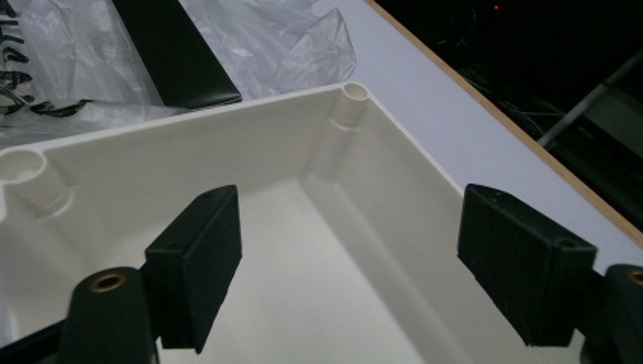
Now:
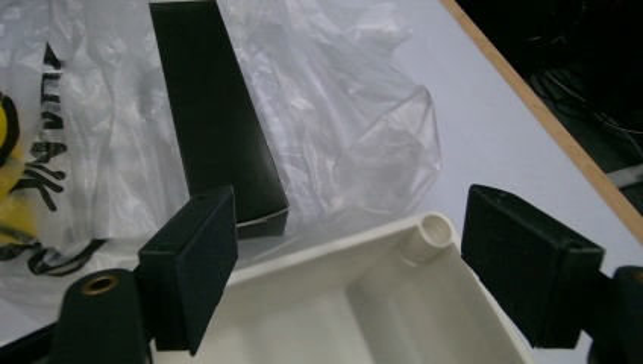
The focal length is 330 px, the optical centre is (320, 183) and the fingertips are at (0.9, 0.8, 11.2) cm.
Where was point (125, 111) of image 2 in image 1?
[84, 51]
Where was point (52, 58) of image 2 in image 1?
[7, 8]
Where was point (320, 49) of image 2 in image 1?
[252, 9]
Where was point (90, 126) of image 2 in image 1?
[54, 54]
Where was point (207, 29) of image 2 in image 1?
out of view
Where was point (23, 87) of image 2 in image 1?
out of view
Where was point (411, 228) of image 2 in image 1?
[336, 90]
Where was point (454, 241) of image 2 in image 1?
[371, 98]
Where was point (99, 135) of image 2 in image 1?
[64, 62]
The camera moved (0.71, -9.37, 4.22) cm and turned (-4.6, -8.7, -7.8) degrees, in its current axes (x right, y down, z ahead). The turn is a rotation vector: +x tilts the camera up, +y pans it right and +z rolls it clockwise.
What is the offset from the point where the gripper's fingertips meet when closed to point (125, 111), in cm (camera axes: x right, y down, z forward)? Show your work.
Match in image 1: (84, 51)
Lens distortion: small
With the camera's turn undone = (84, 51) rotated by (4.6, 8.7, 7.8) degrees = (166, 6)
Shift in y = 6 − 111 = -105 px
Pixels from centre = 6 − 183 = -177 px
Depth = (focal length × move down − pixels from centre × move ahead) ÷ shift = (330 × (-9.37) − (-177) × 4.22) ÷ (-105) = (-3092.1 − (-746.94)) ÷ (-105) = -2345.16 ÷ (-105) = 22.3 cm
Right of the camera = (x − centre x) × depth ÷ focal length = (125 − 320) × 22.3 ÷ 330 = -13.2 cm
Down from the camera = (y − centre y) × depth ÷ focal length = (111 − 183) × 22.3 ÷ 330 = -4.9 cm
From the fingertips = (right, down, depth) − fingertips = (-13.2, -4.9, 22.3) − (0.9, 0.8, 11.2) = (-14.1, -5.7, 11.1) cm
Would closing now pinch that exact spot? no
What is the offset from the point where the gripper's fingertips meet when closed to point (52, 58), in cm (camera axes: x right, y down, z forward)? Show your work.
Match in image 1: (7, 8)
Lens distortion: small
With the camera's turn undone = (7, 8) rotated by (4.6, 8.7, 7.8) degrees = (104, -40)
Shift in y = -40 − 58 = -98 px
Pixels from centre = -40 − 183 = -223 px
Depth = (focal length × move down − pixels from centre × move ahead) ÷ shift = (330 × (-9.37) − (-223) × 4.22) ÷ (-98) = (-3092.1 − (-941.06)) ÷ (-98) = -2151.04 ÷ (-98) = 21.9 cm
Right of the camera ≈ -18.0 cm
Down from the camera ≈ -8.4 cm
From the fingertips = (right, down, depth) − fingertips = (-18.0, -8.4, 21.9) − (0.9, 0.8, 11.2) = (-18.9, -9.2, 10.7) cm
Would closing now pinch that exact spot? no
